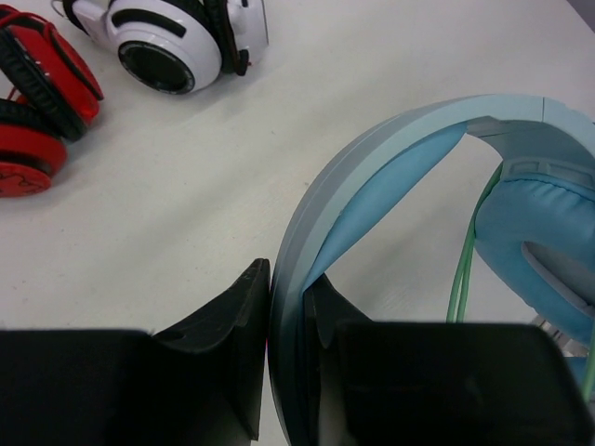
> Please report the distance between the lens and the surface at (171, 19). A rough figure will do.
Approximately 278 millimeters.
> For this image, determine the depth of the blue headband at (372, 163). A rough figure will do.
Approximately 110 millimeters.
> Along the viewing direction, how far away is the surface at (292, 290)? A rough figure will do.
Approximately 109 millimeters.
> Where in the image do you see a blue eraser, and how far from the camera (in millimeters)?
Not in view.
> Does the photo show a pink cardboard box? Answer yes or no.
No.
